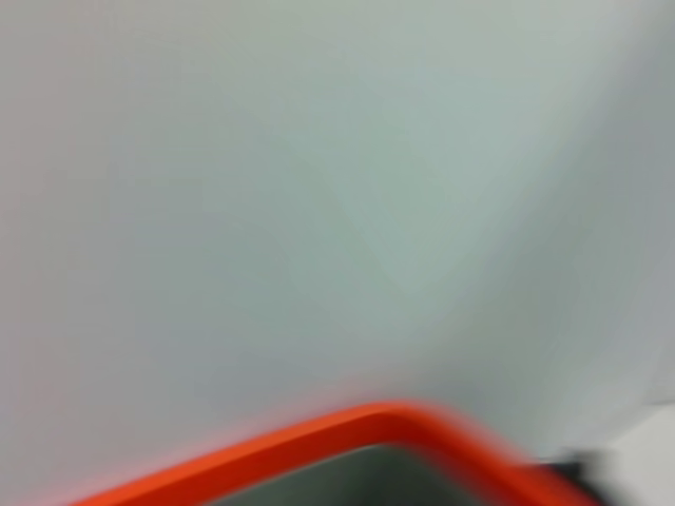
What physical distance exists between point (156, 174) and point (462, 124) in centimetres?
16.0

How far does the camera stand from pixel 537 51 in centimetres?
33.0

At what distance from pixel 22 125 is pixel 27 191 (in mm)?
21

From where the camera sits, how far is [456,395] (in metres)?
0.437

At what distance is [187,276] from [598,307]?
391mm

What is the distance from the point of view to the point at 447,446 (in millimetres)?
354

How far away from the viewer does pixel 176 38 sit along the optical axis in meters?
0.211

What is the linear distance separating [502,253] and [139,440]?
23.8cm

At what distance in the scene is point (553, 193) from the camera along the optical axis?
1.328ft

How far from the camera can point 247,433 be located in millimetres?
319

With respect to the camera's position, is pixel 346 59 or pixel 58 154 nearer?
pixel 58 154

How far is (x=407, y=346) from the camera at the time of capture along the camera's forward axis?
0.377m

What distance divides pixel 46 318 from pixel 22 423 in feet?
0.142

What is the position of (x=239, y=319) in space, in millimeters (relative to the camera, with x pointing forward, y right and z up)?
(283, -40, -28)

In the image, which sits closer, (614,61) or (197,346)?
(197,346)

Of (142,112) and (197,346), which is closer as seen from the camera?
(142,112)

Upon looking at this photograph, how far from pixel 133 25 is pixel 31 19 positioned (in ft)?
0.099

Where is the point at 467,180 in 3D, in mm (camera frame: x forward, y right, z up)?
(343, 73, 41)

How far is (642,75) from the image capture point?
1.340ft

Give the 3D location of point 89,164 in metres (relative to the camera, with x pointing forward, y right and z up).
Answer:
(0.211, -0.079, 0.030)

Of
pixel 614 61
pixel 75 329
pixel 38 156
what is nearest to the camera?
pixel 38 156

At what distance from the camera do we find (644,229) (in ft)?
1.708

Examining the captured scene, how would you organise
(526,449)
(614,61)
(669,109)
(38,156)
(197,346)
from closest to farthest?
(38,156) < (197,346) < (614,61) < (669,109) < (526,449)
